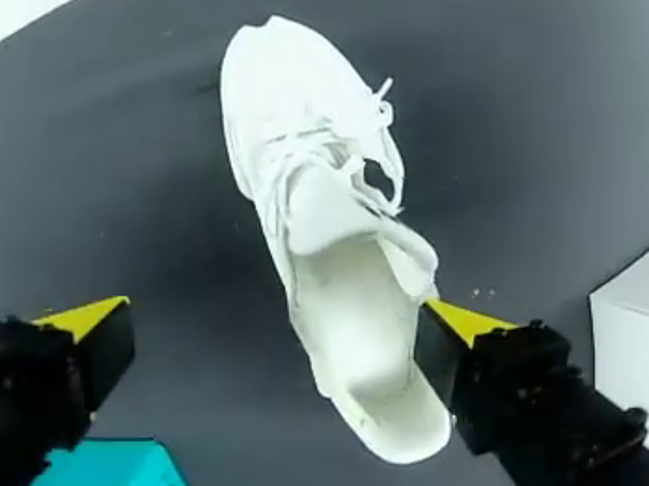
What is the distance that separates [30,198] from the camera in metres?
0.272

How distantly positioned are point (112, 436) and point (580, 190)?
47.8cm

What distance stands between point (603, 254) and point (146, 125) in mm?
419

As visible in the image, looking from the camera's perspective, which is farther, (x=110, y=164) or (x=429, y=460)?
(x=429, y=460)

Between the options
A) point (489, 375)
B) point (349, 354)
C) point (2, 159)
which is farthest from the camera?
point (2, 159)

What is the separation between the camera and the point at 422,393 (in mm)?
218

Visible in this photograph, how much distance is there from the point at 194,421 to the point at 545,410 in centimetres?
30.8

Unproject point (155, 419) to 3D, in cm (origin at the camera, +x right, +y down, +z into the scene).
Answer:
(-14.0, 16.4, 30.1)

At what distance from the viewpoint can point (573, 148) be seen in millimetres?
293

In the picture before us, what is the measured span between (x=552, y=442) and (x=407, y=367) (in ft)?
0.615

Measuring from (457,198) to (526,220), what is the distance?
68mm

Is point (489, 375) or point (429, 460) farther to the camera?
point (429, 460)

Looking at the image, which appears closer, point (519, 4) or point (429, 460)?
point (519, 4)

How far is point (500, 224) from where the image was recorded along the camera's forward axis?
29.5cm

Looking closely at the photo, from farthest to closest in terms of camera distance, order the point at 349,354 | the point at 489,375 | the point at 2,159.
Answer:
the point at 2,159, the point at 349,354, the point at 489,375

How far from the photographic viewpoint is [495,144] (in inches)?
11.31

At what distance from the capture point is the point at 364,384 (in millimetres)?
224

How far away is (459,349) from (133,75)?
0.300m

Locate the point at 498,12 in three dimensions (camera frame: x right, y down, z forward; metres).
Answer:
(0.162, -0.190, 0.276)

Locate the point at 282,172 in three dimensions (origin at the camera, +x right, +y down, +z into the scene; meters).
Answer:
(-0.020, -0.034, 0.185)

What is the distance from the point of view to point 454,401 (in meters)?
0.088

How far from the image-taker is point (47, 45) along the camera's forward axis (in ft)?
0.844

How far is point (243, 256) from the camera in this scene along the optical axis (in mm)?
286
